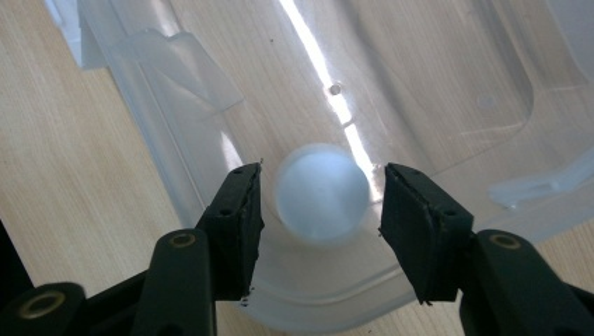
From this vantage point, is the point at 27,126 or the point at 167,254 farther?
the point at 27,126

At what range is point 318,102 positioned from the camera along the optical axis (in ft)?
0.61

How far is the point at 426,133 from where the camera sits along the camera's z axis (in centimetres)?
18.4

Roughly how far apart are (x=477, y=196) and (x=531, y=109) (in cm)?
6.3

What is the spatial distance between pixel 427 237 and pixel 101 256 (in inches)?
7.70

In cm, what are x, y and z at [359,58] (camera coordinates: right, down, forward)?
(3.8, -6.7, 18.5)

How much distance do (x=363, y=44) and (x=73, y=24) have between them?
147mm

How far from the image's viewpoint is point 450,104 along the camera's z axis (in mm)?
184

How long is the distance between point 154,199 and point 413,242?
160mm

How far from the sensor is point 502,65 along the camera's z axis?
184 mm

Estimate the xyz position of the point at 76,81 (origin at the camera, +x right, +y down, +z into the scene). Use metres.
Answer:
(-0.137, -0.053, 0.188)

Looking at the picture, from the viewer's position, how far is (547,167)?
0.18m

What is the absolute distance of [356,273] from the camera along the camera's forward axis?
0.18 m

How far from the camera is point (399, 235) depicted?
8.7 cm

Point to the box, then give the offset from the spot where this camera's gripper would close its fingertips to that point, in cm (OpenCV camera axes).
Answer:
[433,84], offset (7.4, -5.7, 7.2)

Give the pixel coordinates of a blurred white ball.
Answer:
(322, 193)

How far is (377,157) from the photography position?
18.5 cm
